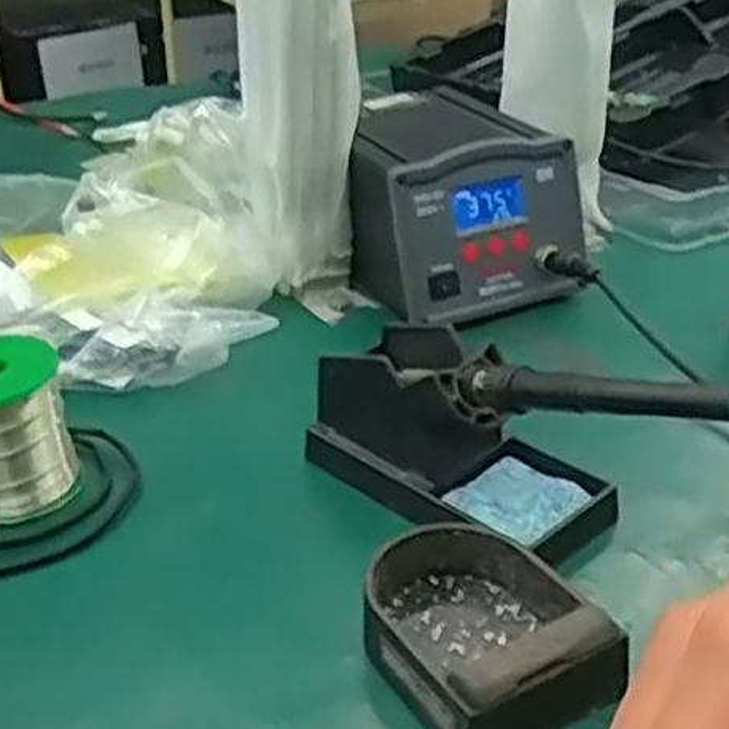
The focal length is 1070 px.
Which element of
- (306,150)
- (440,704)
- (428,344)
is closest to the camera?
(440,704)

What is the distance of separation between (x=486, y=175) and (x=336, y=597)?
314 millimetres

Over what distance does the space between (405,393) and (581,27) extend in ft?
1.21

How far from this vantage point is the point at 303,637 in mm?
447

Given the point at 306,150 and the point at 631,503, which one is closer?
the point at 631,503

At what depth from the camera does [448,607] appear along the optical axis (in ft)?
1.50

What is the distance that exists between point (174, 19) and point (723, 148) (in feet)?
7.00

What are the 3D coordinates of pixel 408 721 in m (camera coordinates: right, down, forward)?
(0.017, 0.136, 0.405)

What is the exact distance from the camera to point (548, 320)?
69.1cm

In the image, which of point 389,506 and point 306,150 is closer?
point 389,506

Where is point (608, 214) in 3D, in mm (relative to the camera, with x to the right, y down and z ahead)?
(190, -117, 829)

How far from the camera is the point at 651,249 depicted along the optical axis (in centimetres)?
80.0

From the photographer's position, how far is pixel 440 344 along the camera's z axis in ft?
1.73

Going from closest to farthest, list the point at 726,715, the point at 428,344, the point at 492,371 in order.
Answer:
1. the point at 726,715
2. the point at 492,371
3. the point at 428,344

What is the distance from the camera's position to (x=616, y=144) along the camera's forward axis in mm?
885

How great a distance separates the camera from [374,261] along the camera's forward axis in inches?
28.20

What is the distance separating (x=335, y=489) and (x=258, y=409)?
0.10 meters

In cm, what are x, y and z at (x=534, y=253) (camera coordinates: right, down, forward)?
(11.0, -7.2, 69.2)

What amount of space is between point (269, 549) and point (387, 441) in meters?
0.08

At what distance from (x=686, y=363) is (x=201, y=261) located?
0.32m

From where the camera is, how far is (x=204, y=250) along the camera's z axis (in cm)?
71.7

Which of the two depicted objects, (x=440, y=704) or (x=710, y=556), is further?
(x=710, y=556)

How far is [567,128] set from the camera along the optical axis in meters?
0.78
